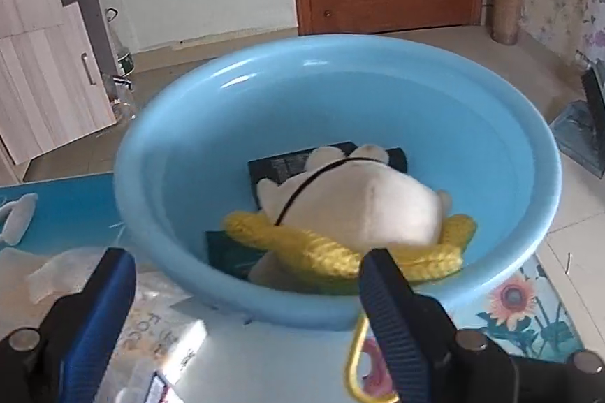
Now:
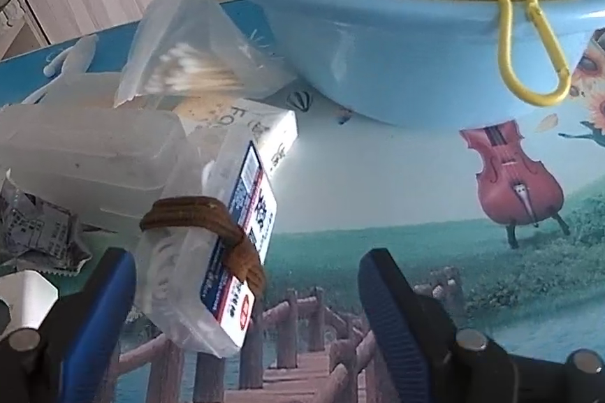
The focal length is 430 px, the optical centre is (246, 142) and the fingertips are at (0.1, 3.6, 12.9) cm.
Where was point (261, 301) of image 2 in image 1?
out of view
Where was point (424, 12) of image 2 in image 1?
[294, 312]
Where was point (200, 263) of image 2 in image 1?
out of view
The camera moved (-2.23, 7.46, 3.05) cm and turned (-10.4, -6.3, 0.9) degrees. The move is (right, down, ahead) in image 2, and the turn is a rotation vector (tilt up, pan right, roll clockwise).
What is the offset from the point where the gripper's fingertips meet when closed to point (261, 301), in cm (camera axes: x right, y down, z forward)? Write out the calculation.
Same point in image 1: out of view, so can't triangulate
Depth by eye: about 16.9 cm
Right of the camera: about 0.6 cm
Down from the camera: about 6.6 cm
From the fingertips = (right, down, depth) - fingertips = (0.6, 6.6, 16.9) - (0.1, 3.6, 12.9) = (0.5, 3.0, 4.0) cm
Between the fingers? no
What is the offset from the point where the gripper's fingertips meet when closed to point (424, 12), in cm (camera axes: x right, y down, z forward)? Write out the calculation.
Same point in image 1: (294, 312)
Lens distortion: too large to triangulate
Depth by eye: about 12.1 cm
Right of the camera: about 5.5 cm
Down from the camera: about -4.0 cm
From the fingertips = (right, down, depth) - fingertips = (5.5, -4.0, 12.1) - (0.1, 3.6, 12.9) = (5.4, -7.6, -0.8) cm
Between the fingers? no
